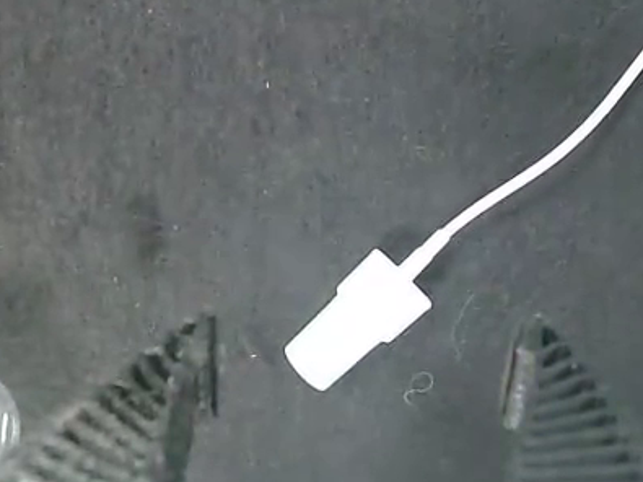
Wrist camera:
Q: Camera-to-spot at pixel (135,155) range? Reply in plain English.
A: About 0.213 meters from the camera.
Q: which is nearer, the spot at pixel (414,456) or the spot at pixel (536,357)
Reply in plain English.
A: The spot at pixel (536,357), I think.
Q: i need the depth for the spot at pixel (254,298)
Reply in plain English.
A: The camera is 0.223 meters from the spot at pixel (254,298).
Q: What's the range from the camera to the spot at pixel (453,225)? Reply in plain English.
A: Close to 0.224 meters.
Q: How far away from the viewer does the spot at pixel (386,453) sit? Reply in plain English.
A: Looks like 0.236 meters.
Q: What's the 3D distance the spot at pixel (135,155) to the spot at pixel (414,456)? Reply in plain English.
A: Close to 0.128 meters.
Q: What's the depth of the spot at pixel (360,13) in this frame? Reply in plain English.
A: I'd estimate 0.210 meters.
Q: If you stretched a string from the spot at pixel (453,225) straight to the spot at pixel (386,453), how long would it be? Reply in plain English.
A: My estimate is 0.076 meters.
